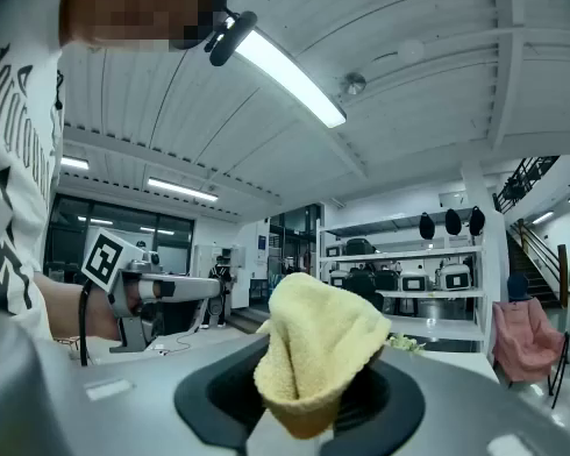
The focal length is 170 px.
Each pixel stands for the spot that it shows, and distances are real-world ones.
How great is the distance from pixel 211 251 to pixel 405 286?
4.175 metres

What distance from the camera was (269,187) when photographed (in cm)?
360.4

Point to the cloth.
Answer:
(318, 334)

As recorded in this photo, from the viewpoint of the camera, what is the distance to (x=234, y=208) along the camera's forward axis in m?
4.912

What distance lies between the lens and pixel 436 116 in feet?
4.698

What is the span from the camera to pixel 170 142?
86.35 inches

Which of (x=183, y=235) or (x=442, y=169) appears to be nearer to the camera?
(x=442, y=169)

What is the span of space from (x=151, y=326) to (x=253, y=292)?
5270mm

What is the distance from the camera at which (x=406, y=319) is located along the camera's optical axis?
1.735 meters

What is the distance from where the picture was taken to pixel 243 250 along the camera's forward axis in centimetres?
502.7

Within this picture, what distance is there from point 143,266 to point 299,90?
4.927 ft

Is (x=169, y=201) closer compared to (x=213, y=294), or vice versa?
(x=213, y=294)

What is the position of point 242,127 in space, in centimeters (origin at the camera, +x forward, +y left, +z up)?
(202.9, 53.2, 123.8)

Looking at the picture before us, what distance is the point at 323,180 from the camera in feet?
10.553

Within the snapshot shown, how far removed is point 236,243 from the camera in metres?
5.147

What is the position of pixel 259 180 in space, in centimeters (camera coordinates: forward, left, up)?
(333.0, 48.0, 90.0)

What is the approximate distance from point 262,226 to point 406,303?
194.72 inches
